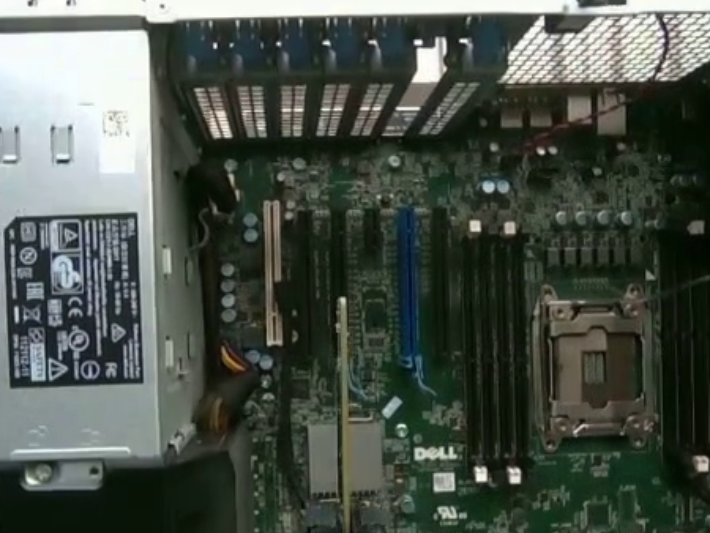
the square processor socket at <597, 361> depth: 0.392 m
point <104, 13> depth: 0.229 m
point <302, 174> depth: 0.385 m
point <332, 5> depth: 0.238 m
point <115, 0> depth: 0.231 m
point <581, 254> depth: 0.393 m
